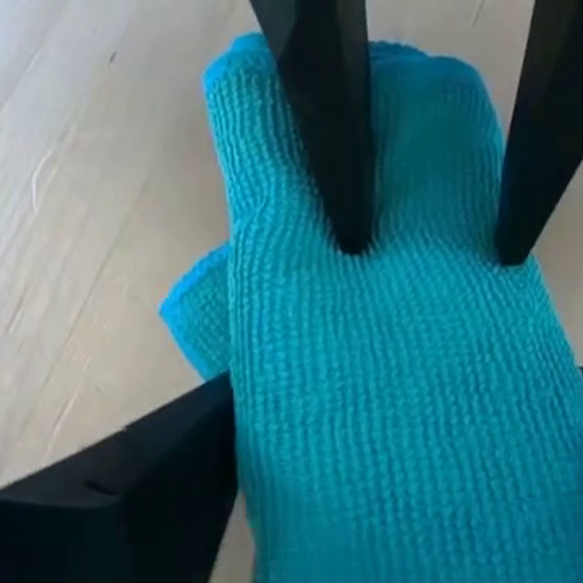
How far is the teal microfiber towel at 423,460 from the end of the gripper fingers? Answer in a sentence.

The teal microfiber towel at 423,460 is 3.2 cm away.

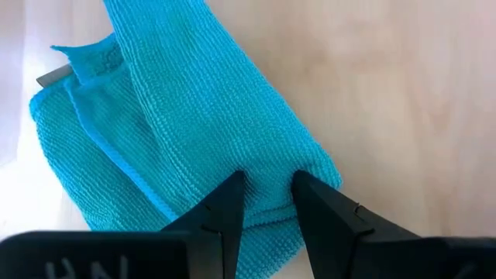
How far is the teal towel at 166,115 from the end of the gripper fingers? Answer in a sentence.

The teal towel at 166,115 is 5.6 cm away.

